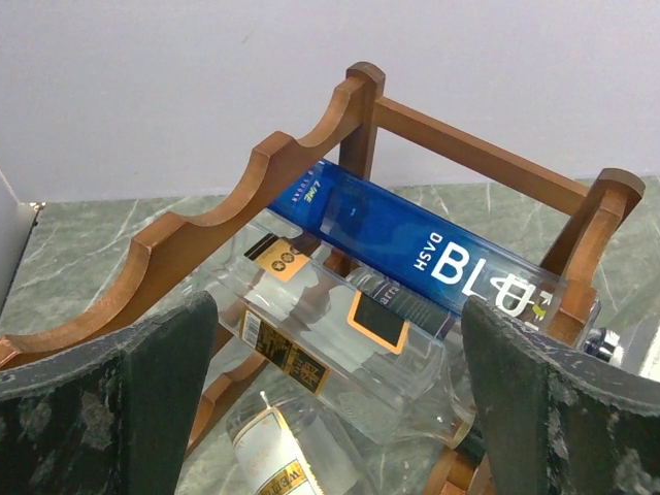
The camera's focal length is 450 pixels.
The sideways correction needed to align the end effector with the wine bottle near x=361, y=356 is 0.01 metres to the right.
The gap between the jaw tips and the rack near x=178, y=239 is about 0.13 metres.
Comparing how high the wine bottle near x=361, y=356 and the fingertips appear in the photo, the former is lower.
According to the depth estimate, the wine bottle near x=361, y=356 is 0.28 metres from the camera.
